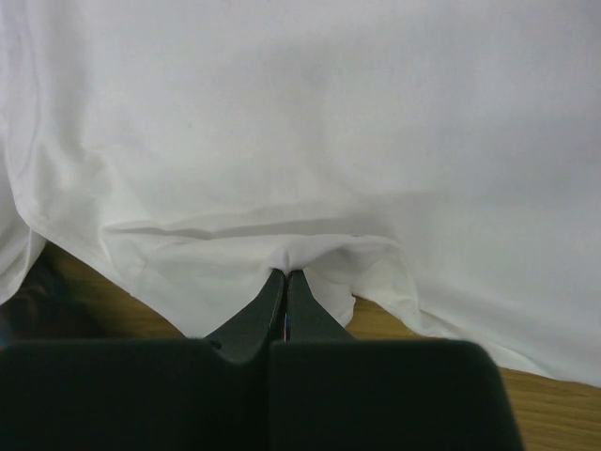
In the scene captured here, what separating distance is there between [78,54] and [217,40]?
10.0 cm

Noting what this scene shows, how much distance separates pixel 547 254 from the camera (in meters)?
0.177

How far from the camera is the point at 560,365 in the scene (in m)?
0.201

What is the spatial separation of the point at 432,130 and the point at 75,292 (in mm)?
336

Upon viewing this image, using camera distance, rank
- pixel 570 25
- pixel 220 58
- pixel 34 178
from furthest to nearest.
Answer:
1. pixel 34 178
2. pixel 220 58
3. pixel 570 25

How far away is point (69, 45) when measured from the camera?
22.3 cm

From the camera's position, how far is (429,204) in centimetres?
18.8

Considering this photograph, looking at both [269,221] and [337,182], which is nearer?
[337,182]

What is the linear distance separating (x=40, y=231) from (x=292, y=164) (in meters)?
0.193

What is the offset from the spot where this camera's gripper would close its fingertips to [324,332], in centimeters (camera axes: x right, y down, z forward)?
(1.1, 0.4, -6.5)

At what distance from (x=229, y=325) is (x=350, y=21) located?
143mm

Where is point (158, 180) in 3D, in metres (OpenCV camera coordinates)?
(-0.097, -0.031, 0.247)

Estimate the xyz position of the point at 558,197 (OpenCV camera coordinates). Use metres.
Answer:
(0.116, -0.013, 0.165)

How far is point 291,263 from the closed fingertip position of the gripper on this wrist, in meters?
0.005

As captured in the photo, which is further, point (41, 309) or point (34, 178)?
point (41, 309)

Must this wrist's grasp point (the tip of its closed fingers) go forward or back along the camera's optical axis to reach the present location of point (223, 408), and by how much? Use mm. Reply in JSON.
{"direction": "back", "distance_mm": 102}

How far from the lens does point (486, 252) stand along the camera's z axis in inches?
7.41

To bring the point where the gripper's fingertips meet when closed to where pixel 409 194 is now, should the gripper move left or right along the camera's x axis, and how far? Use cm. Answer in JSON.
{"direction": "right", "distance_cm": 6.1}

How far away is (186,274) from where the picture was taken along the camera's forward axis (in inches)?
10.91

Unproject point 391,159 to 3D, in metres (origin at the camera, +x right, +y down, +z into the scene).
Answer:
(0.044, -0.034, 0.185)

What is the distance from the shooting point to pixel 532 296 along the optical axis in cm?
18.9

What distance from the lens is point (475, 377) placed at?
0.032 metres

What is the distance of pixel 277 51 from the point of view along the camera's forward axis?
0.181 metres

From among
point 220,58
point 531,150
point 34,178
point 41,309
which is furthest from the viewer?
point 41,309

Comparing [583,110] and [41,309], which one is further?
[41,309]

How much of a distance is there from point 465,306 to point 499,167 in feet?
0.266

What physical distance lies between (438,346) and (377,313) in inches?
8.11
